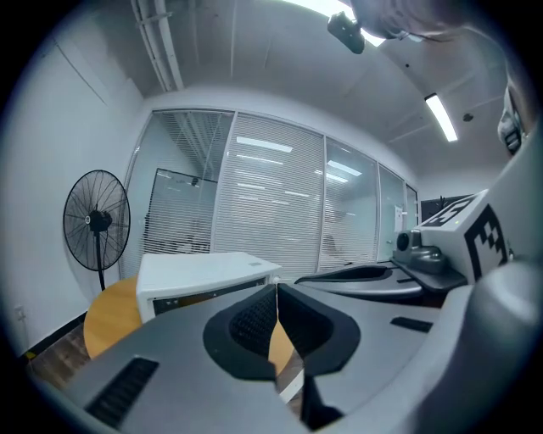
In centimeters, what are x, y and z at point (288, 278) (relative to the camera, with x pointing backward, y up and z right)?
(-122.6, -61.7, 14.9)

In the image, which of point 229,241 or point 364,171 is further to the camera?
point 364,171

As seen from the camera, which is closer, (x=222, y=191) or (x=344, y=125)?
(x=222, y=191)

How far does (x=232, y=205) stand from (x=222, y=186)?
19.8cm

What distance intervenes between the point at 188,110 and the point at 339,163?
1.936m

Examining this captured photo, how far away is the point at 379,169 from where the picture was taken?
5.506 feet

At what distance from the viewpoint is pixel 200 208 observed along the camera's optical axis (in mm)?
1081

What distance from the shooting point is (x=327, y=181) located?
1.396 m

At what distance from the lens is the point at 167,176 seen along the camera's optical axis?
3.305 feet

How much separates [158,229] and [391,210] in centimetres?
319.0

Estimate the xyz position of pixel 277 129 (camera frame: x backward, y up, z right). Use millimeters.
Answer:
(-1262, 997, 41)

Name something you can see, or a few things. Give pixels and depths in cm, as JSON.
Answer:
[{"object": "microwave", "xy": [199, 275], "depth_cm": 27.4}]

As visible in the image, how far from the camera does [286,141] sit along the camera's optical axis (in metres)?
1.283

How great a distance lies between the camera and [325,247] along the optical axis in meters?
1.342

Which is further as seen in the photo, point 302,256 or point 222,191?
point 302,256

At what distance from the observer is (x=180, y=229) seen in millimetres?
1029

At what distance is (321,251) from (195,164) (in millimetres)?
1581

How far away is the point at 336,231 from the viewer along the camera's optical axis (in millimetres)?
1392
